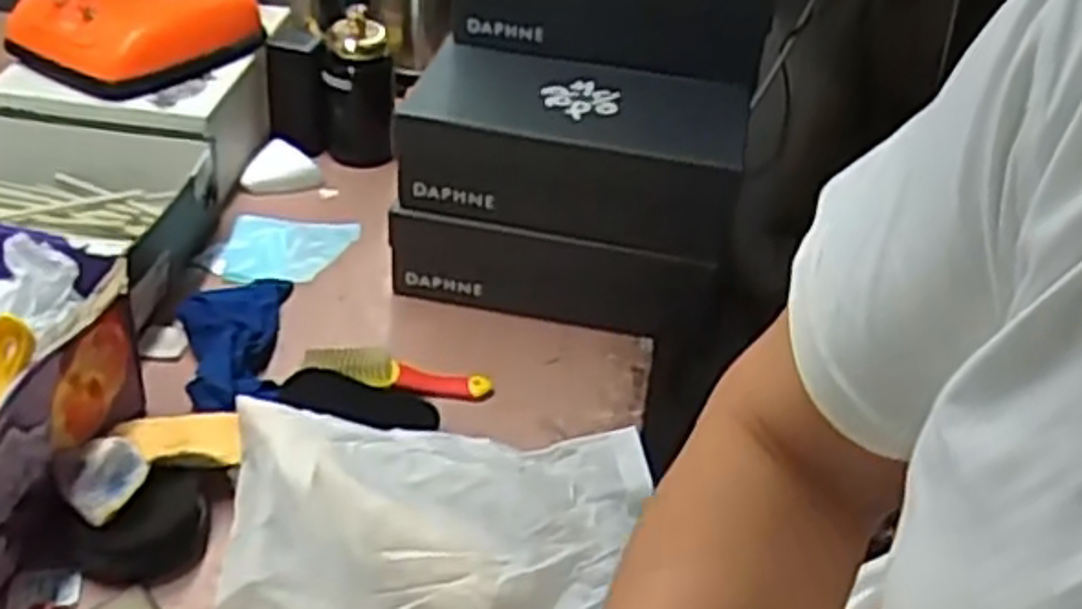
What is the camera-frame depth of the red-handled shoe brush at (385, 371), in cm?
91.6
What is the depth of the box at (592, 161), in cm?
99.1
